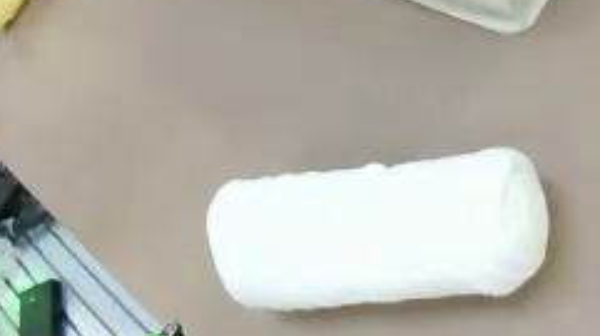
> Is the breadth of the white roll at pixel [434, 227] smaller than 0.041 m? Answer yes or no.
no
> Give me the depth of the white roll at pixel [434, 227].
about 51.1 cm
